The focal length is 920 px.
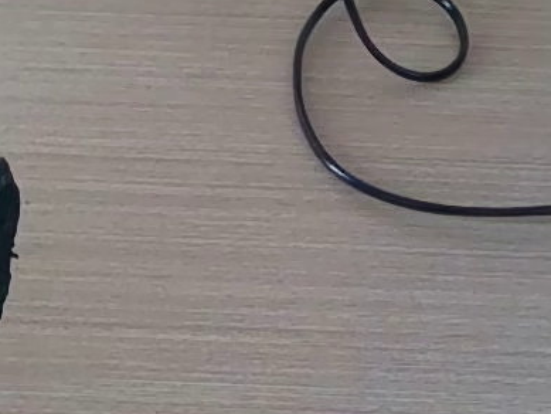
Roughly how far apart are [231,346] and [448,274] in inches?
3.07

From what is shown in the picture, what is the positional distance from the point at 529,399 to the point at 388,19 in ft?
0.565

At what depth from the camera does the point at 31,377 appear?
285 millimetres

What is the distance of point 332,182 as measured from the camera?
0.331 metres

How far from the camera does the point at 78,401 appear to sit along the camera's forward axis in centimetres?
28.0

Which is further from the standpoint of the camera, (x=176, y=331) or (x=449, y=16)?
(x=449, y=16)

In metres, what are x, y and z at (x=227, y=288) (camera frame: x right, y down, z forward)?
(-0.016, 0.027, 0.305)

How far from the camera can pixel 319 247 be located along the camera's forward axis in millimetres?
314

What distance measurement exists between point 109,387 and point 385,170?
0.126 meters

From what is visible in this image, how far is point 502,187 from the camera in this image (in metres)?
0.332

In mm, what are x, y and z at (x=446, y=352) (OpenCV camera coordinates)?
(55, 47, 293)

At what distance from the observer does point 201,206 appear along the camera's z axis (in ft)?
1.063

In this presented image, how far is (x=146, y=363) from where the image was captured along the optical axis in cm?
28.8

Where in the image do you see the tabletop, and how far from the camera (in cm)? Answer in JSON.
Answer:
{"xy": [180, 271], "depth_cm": 30.8}

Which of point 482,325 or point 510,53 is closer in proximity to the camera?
point 482,325

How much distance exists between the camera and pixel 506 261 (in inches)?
12.32

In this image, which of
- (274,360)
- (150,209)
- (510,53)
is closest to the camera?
(274,360)

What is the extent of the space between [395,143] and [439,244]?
47 millimetres
